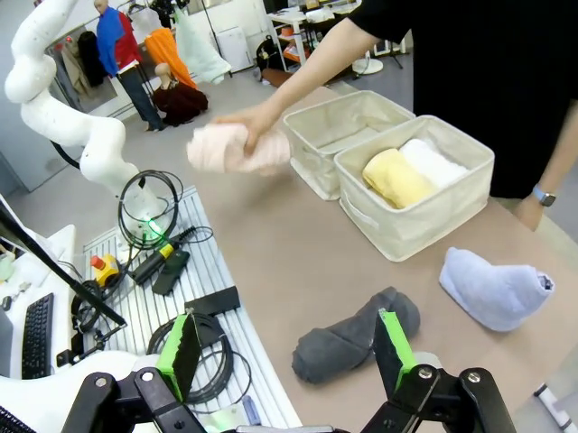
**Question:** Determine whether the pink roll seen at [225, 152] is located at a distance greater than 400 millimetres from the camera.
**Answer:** yes

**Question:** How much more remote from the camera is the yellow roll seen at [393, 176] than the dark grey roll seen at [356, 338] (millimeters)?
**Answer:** The yellow roll seen at [393, 176] is farther by 205 millimetres.

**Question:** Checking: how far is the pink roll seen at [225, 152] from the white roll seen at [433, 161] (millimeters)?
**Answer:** Best guess: 464 millimetres.

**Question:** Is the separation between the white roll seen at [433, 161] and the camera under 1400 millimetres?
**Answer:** yes

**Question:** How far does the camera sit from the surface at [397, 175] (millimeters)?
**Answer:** I'd estimate 659 millimetres.

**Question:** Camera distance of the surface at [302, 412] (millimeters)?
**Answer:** It's roughly 463 millimetres from the lens.

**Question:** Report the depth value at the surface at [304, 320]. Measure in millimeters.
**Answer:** Roughly 576 millimetres from the viewpoint.

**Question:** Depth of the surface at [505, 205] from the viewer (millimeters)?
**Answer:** It's 717 millimetres away.

